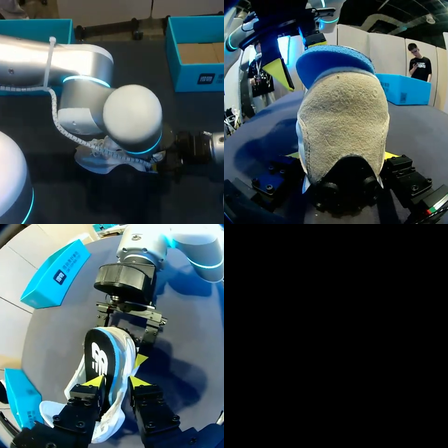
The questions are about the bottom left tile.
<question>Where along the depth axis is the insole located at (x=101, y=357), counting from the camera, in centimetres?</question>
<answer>12.0cm</answer>
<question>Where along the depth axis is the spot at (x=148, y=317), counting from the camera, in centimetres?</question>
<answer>13.8cm</answer>
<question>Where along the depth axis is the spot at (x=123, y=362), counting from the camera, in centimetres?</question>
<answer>12.3cm</answer>
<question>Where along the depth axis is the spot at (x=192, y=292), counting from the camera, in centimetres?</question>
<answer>19.3cm</answer>
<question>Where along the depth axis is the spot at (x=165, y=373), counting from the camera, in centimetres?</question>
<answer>17.8cm</answer>
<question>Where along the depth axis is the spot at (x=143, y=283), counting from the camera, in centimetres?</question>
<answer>9.2cm</answer>
